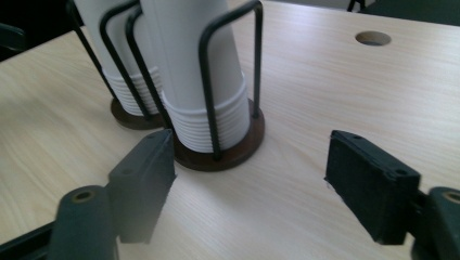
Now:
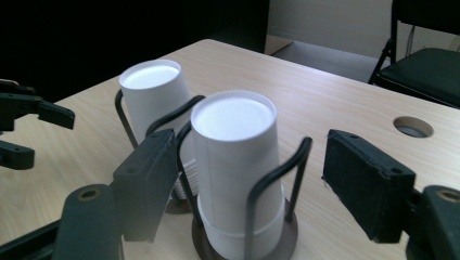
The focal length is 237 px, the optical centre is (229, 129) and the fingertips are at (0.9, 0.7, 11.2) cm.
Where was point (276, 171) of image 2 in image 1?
[222, 18]
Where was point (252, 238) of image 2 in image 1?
[214, 116]
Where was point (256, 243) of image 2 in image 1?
[220, 123]
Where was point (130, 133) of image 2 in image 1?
[94, 58]
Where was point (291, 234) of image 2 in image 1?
[258, 127]
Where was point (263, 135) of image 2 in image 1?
out of view
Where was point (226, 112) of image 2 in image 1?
out of view
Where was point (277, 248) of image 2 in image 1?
[245, 140]
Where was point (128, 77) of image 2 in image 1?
out of view
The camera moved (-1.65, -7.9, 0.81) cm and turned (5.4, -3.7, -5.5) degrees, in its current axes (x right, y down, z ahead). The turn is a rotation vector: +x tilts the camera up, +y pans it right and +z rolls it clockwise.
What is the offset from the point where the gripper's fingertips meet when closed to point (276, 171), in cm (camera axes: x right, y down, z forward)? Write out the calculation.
Same point in image 1: (222, 18)
Lens distortion: small
Corrected for the turn = (222, 18) rotated by (-5.4, 3.7, 5.5) degrees = (247, 45)
Disparity in y = 45 - 171 = -126 px
Pixels from centre = 45 - 129 = -84 px
Depth = (focal length * move down - pixels from centre * move ahead) / disparity = (237 * (-7.9) - (-84) * 0.81) / (-126) = (-1872.3 - (-68.04)) / (-126) = -1804.26 / (-126) = 14.3 cm
Right of the camera = (x - centre x) * depth / focal length = (276 - 229) * 14.3 / 237 = 2.8 cm
Down from the camera = (y - centre y) * depth / focal length = (171 - 129) * 14.3 / 237 = 2.5 cm
Offset = (right, down, depth) - fingertips = (2.8, 2.5, 14.3) - (0.9, 0.7, 11.2) = (1.9, 1.8, 3.1) cm
Would closing now pinch that exact spot? no
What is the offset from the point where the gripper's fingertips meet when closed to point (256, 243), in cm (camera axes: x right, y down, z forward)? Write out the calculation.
Same point in image 1: (220, 123)
Lens distortion: small
Corrected for the turn = (220, 123) rotated by (-5.4, 3.7, 5.5) degrees = (235, 145)
Disparity in y = 145 - 243 = -98 px
Pixels from centre = 145 - 129 = 16 px
Depth = (focal length * move down - pixels from centre * move ahead) / disparity = (237 * (-7.9) - 16 * 0.81) / (-98) = (-1872.3 - 12.96) / (-98) = -1885.26 / (-98) = 19.2 cm
Right of the camera = (x - centre x) * depth / focal length = (256 - 229) * 19.2 / 237 = 2.2 cm
Down from the camera = (y - centre y) * depth / focal length = (243 - 129) * 19.2 / 237 = 9.2 cm
Offset = (right, down, depth) - fingertips = (2.2, 9.2, 19.2) - (0.9, 0.7, 11.2) = (1.3, 8.5, 8.0) cm
Would closing now pinch that exact spot? no
